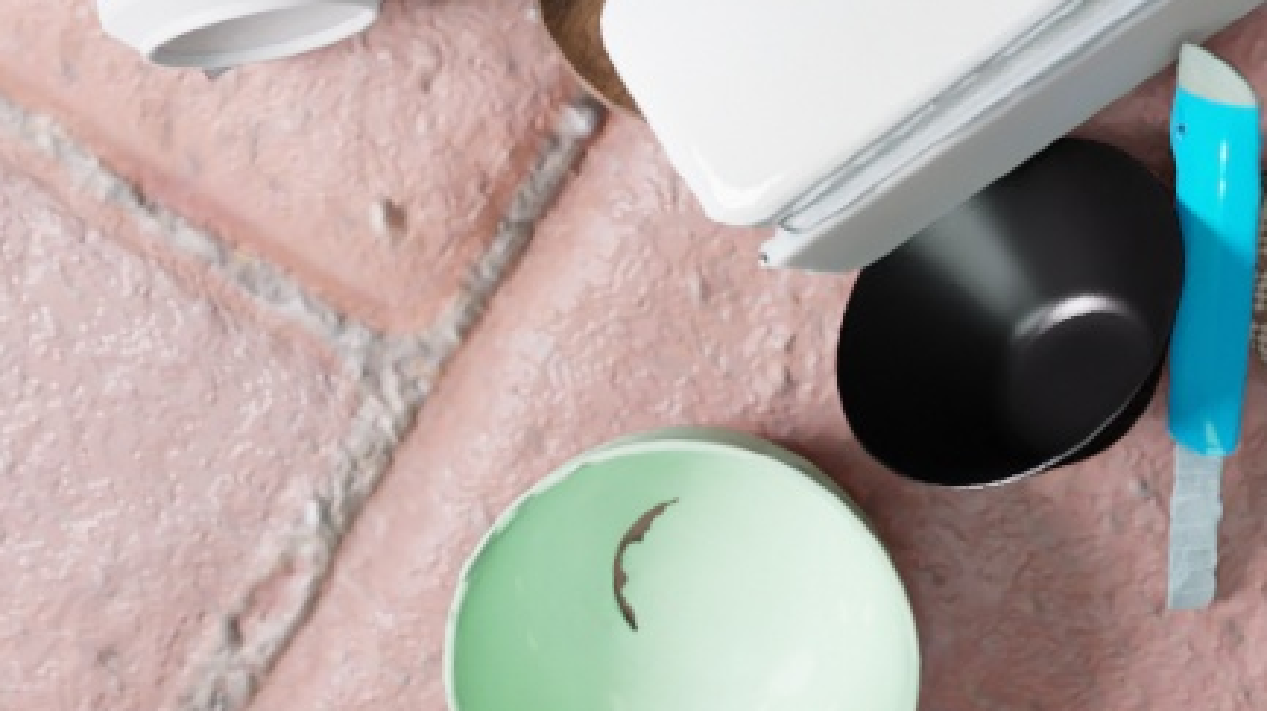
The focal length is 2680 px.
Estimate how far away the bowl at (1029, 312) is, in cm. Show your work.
Edge pixels: (1060, 140), (1060, 468)
Actual size across the view ≈ 10.4 cm
Size in the image = 468 - 140 = 328 px
Depth = focal length × actual size / size in the image = 2680 × 10.4 / 328 = 85.0 cm
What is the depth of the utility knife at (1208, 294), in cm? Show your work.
Edge pixels: (1211, 50), (1204, 608)
Actual size across the view ≈ 17.8 cm
Size in the image = √((1211 - 1204)² + (608 - 50)²) = 558 px
Depth = focal length × actual size / size in the image = 2680 × 17.8 / 558 = 85.5 cm
